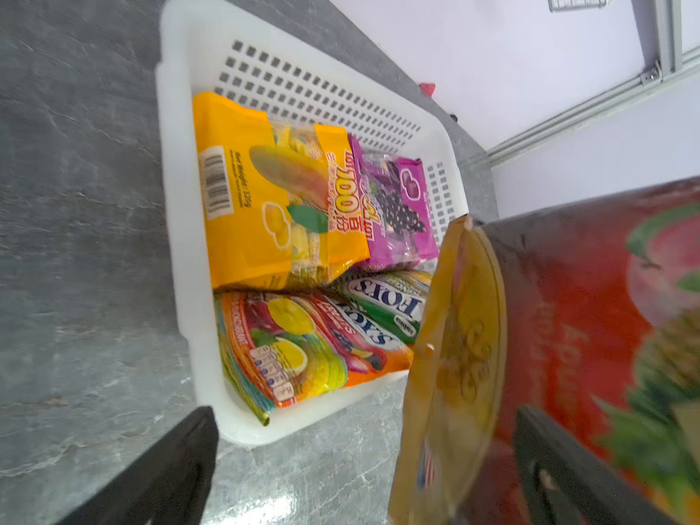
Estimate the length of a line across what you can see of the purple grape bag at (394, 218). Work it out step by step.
True size: about 13.6 cm
Endpoints: (392, 155), (397, 268)
Apparent size = sqrt((397 - 392)^2 + (268 - 155)^2) = 113 px
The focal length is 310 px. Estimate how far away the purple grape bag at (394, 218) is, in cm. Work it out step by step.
Distance from the camera = focal length * true size / apparent size = 310 * 13.6 / 113 = 37.3 cm
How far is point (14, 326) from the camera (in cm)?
18.0
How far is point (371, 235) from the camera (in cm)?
31.3
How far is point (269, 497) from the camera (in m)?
0.258
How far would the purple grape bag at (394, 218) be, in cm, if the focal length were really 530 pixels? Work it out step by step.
Distance from the camera = focal length * true size / apparent size = 530 * 13.6 / 113 = 63.8 cm
